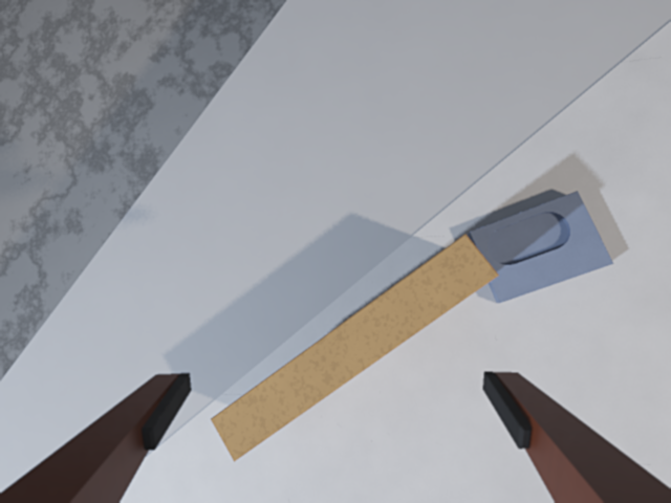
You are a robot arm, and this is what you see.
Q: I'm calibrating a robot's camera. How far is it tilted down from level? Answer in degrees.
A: 75
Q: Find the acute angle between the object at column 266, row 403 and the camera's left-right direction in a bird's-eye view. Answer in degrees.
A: 35
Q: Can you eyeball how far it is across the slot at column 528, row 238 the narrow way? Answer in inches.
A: 1.1
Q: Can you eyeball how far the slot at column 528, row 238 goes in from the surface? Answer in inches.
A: 0.2
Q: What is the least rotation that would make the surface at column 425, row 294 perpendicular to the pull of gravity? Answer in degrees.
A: 0
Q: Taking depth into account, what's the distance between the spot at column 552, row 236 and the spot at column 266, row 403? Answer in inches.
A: 8.9
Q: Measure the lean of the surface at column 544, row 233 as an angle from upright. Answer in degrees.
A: 90
